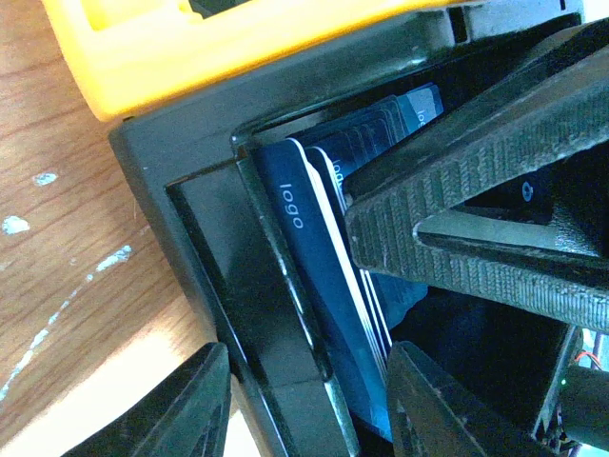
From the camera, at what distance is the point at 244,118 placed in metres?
0.08

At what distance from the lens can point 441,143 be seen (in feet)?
0.33

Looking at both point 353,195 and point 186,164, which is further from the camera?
point 353,195

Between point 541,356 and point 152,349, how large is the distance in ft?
0.45

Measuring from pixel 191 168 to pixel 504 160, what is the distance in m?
0.06

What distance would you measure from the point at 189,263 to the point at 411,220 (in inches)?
2.01

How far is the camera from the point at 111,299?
0.345ft

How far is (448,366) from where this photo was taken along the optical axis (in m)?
0.14

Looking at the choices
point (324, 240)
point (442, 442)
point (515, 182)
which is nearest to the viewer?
point (442, 442)

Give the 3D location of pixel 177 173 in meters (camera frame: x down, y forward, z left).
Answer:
(-0.012, 0.080, 0.027)

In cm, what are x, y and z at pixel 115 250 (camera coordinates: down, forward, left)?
(0.6, 10.6, 5.3)

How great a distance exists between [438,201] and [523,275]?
0.078 feet

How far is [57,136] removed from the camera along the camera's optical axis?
0.10m

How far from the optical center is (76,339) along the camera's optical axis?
9.9 cm

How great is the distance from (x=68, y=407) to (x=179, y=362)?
0.101ft

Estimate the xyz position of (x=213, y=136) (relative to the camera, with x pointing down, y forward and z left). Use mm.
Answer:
(-19, 77, 18)

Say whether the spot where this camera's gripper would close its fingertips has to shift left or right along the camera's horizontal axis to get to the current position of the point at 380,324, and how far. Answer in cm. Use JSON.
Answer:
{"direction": "right", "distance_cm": 2.0}

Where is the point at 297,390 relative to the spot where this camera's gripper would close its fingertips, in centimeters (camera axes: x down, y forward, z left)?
(0.8, 0.3, 0.2)

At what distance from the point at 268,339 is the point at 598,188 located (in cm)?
10.1

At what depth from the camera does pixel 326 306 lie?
0.09m

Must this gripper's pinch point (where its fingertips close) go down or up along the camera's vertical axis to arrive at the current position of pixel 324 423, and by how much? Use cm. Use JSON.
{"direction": "down", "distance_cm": 1.8}

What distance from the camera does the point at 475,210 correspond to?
114 millimetres

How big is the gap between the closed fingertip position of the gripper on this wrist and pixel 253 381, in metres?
0.02

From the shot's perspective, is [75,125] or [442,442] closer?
[442,442]

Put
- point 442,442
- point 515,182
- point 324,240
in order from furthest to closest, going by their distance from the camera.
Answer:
point 515,182 → point 324,240 → point 442,442

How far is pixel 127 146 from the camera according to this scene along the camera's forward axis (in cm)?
7.9
